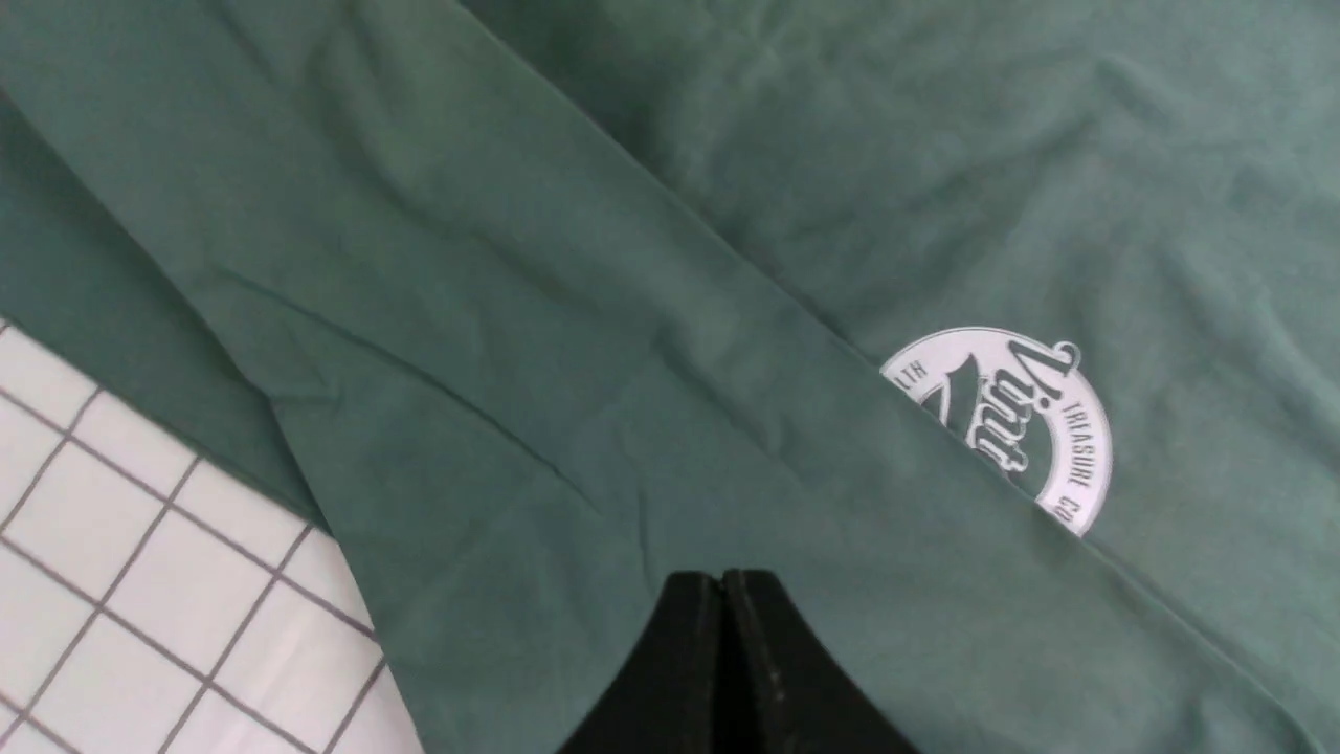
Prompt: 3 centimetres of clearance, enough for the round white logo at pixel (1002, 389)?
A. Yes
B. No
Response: B.

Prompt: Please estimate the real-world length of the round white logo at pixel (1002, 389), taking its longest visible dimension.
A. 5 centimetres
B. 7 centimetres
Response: B.

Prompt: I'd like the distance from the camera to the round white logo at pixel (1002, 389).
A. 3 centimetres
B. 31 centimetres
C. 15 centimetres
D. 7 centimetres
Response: B.

